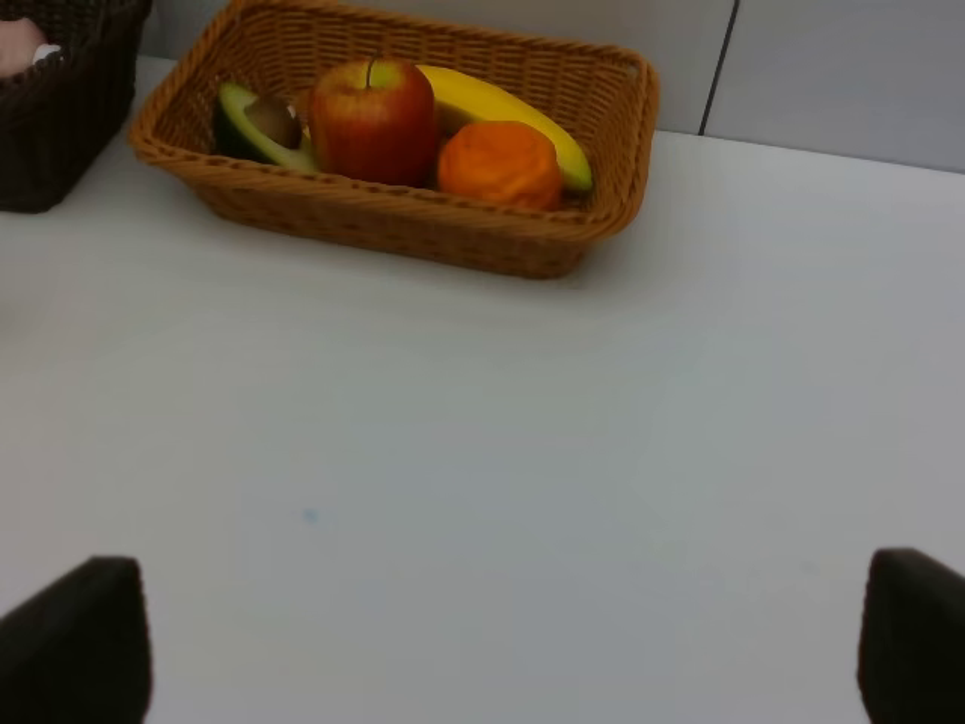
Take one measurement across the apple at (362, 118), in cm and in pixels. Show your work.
Real size ≈ 7.9 cm
Opposite edges: (305, 113), (437, 126)
Size in the image = √((437 - 305)² + (126 - 113)²) = 133 px
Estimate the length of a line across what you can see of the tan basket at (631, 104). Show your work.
Real size ≈ 29.6 cm
Opposite edges: (150, 93), (647, 175)
Size in the image = √((647 - 150)² + (175 - 93)²) = 504 px
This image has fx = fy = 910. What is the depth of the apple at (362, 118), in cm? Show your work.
Distance from the camera = focal length · real size / size in the image = 910 · 7.9 / 133 = 54.1 cm
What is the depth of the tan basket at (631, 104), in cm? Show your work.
Distance from the camera = focal length · real size / size in the image = 910 · 29.6 / 504 = 53.4 cm
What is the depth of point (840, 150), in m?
0.664
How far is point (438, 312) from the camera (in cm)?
53.7
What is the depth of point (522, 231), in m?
0.497
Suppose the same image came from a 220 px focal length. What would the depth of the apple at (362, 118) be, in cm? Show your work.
Distance from the camera = focal length · real size / size in the image = 220 · 7.9 / 133 = 13.1 cm
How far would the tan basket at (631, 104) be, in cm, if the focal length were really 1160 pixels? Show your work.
Distance from the camera = focal length · real size / size in the image = 1160 · 29.6 / 504 = 68.1 cm
